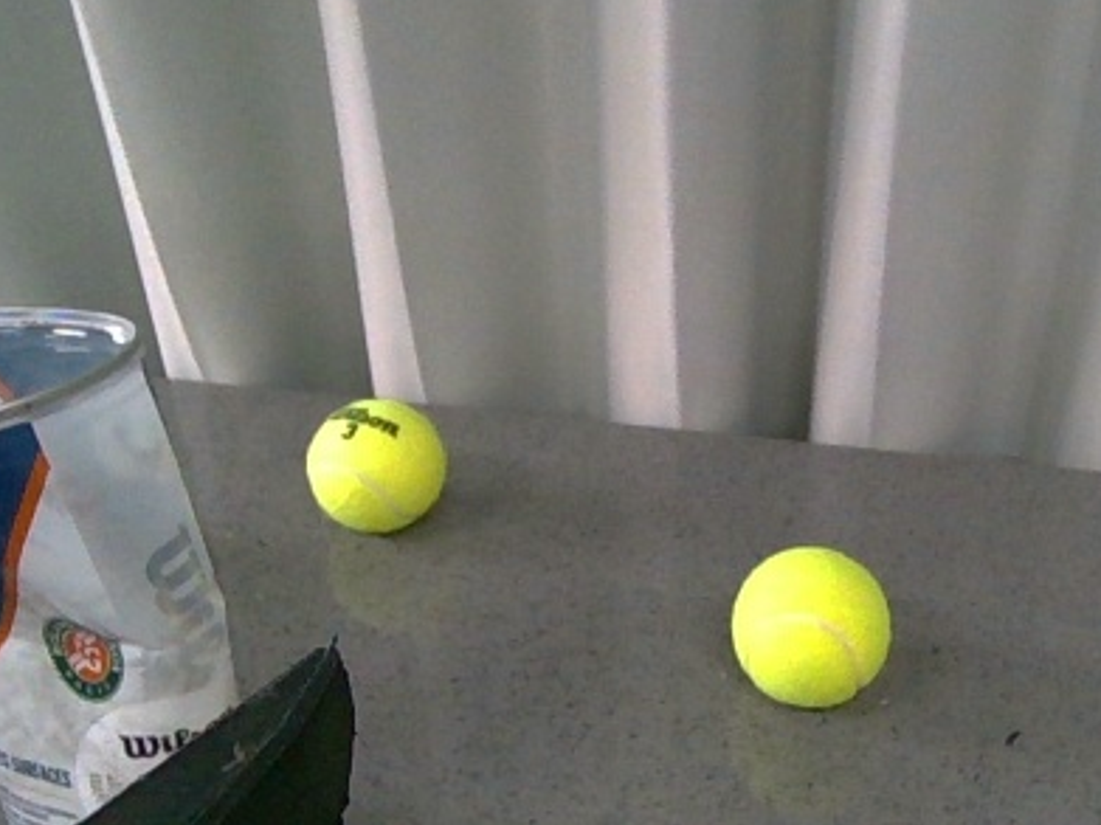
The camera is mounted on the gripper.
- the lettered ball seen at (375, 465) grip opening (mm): 68
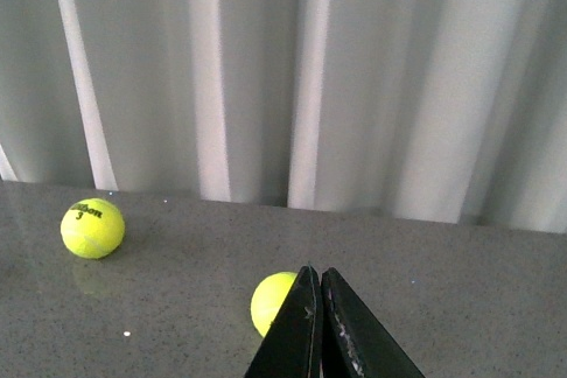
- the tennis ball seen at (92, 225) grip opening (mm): 67
